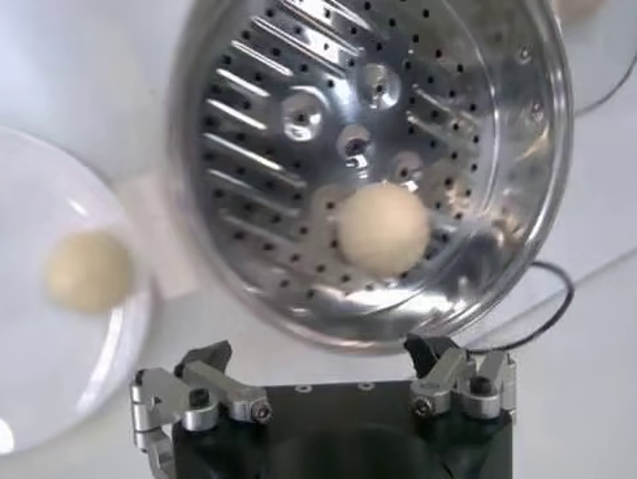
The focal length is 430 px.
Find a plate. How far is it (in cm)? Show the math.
Position in the image: (29, 361)
Edge pixels: (15, 132), (15, 451)
Size in the image = 451 - 132 = 319 px
Actual size ≈ 33.2 cm
Distance from the camera = focal length · actual size / size in the image = 430 · 33.2 / 319 = 44.8 cm
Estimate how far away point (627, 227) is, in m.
0.664
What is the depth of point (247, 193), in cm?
33.4
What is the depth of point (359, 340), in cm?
30.4
